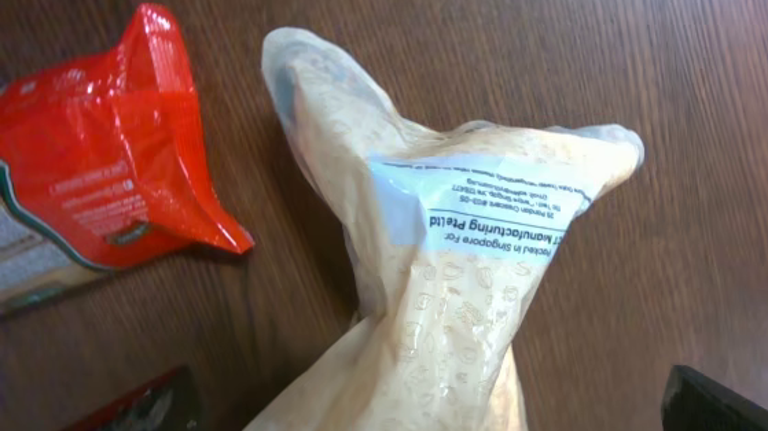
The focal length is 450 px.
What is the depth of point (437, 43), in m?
0.180
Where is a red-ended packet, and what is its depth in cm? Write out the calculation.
Position in the image: (107, 205)
Edge pixels: (75, 60), (124, 267)
Size in the image = sqrt((124 - 75)^2 + (267 - 60)^2) = 213 px
Real size: about 8.1 cm
Depth = focal length * real size / size in the image = 450 * 8.1 / 213 = 17.1 cm
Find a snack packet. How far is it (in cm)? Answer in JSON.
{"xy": [456, 202], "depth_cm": 12.0}
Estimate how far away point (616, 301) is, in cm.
20.1
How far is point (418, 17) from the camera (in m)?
0.178
